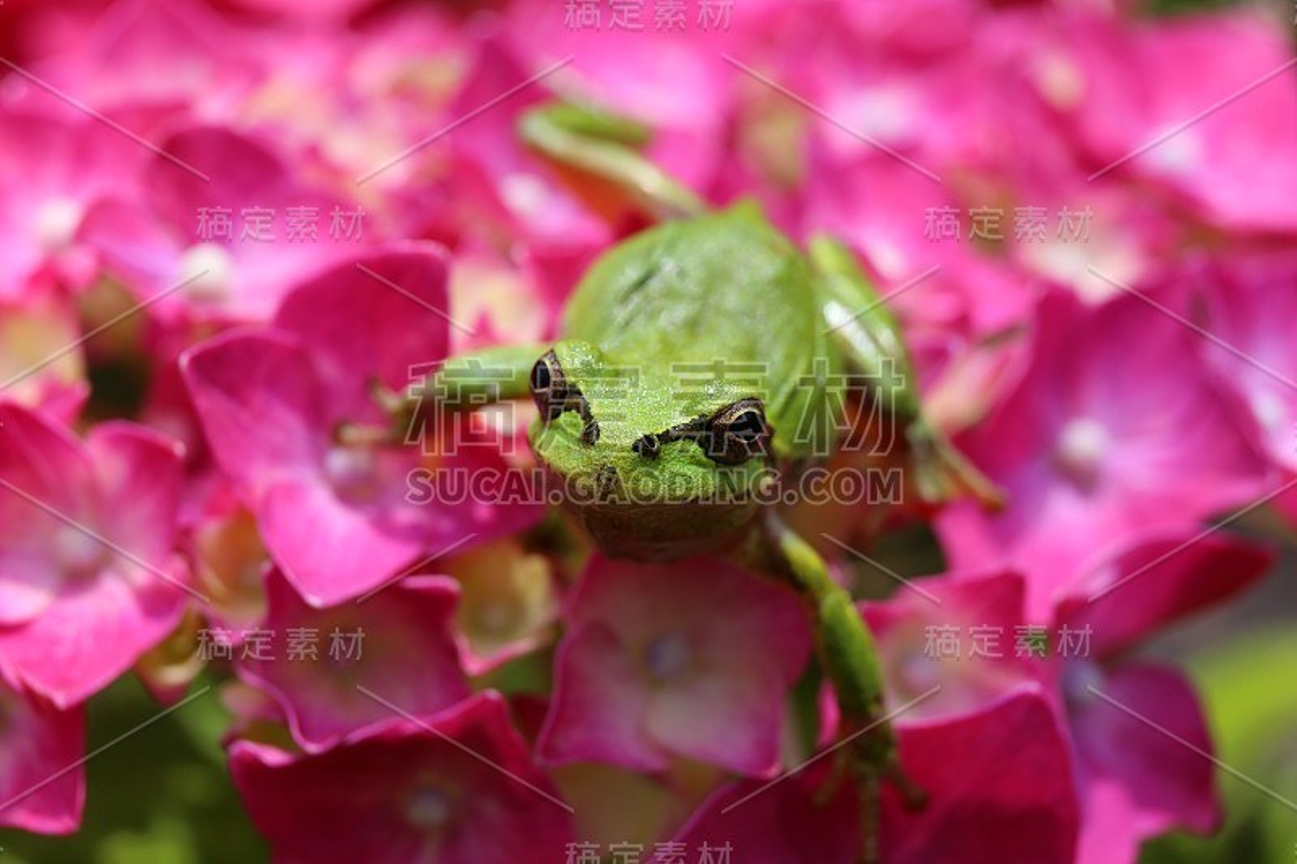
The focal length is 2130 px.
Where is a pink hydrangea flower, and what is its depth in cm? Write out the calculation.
Pixel: (303, 419)
Edges: (326, 273), (352, 597)
Size in the image = √((352 − 326)² + (597 − 273)²) = 325 px
Physical size ≈ 2.1 cm
Distance from the camera = focal length × physical size / size in the image = 2130 × 2.1 / 325 = 13.8 cm
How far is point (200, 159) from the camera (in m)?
0.15
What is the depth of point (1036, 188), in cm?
17.1
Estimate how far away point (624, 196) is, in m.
0.17
